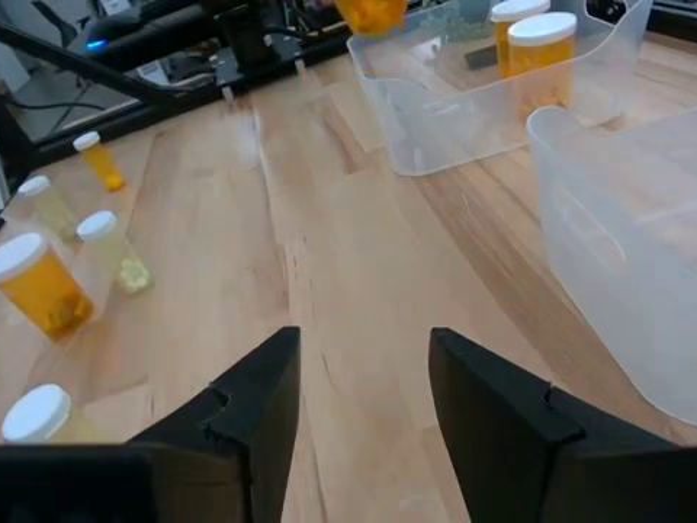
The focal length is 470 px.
The distance from the fingertips to the white cap near (34, 420) is 161 millimetres.
